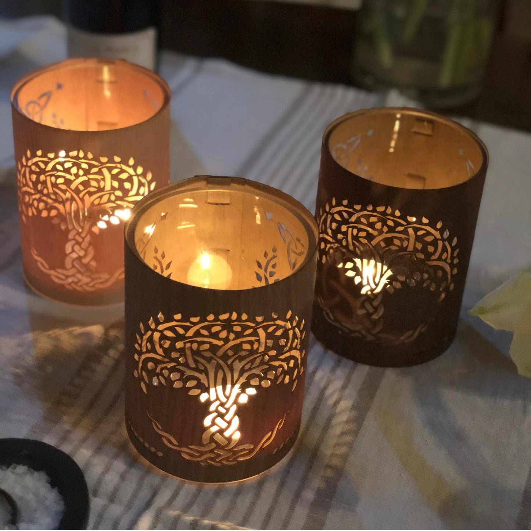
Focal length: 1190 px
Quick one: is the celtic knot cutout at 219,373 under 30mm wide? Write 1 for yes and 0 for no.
0
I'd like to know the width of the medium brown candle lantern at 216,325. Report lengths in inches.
3.3in
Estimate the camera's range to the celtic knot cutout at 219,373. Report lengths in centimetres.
53.5cm
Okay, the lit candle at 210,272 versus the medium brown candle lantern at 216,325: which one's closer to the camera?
the medium brown candle lantern
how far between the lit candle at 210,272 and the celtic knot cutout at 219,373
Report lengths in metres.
0.092m
